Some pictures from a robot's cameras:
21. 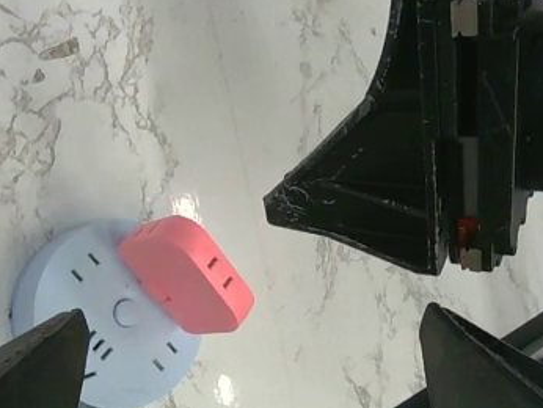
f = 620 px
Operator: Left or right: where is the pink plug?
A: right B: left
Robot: B
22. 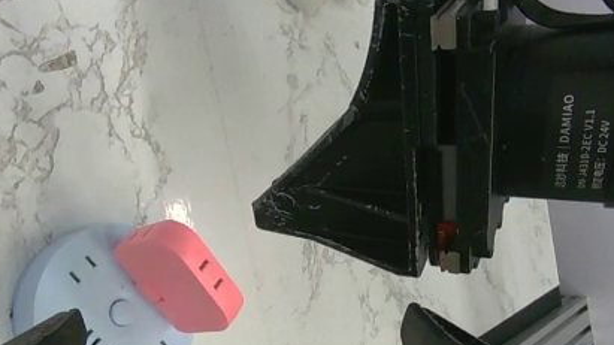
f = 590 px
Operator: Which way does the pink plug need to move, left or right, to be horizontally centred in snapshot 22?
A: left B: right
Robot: B
